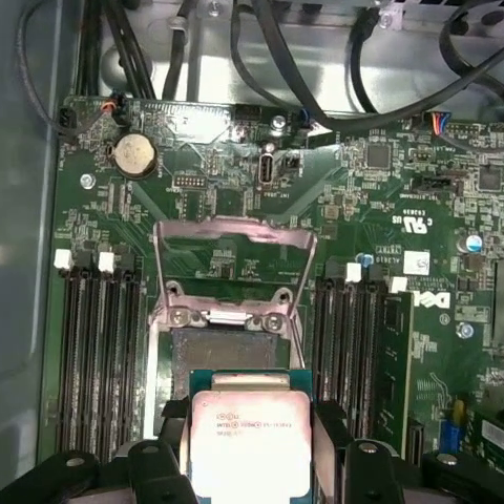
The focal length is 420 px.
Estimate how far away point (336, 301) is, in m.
0.207
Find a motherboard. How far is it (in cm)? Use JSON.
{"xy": [386, 210], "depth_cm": 21.2}
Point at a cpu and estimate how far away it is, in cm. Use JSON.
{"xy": [249, 442], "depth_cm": 14.1}
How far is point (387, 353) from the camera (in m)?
0.197
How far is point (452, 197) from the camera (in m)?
0.213
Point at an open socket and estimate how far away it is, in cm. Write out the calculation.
Position in the image: (224, 352)
Opposite edges: (171, 364), (289, 347)
Apparent size = sqrt((289 - 171)^2 + (364 - 347)^2) = 119 px
True size ≈ 5.9 cm
Depth = focal length * true size / apparent size = 420 * 5.9 / 119 = 20.8 cm
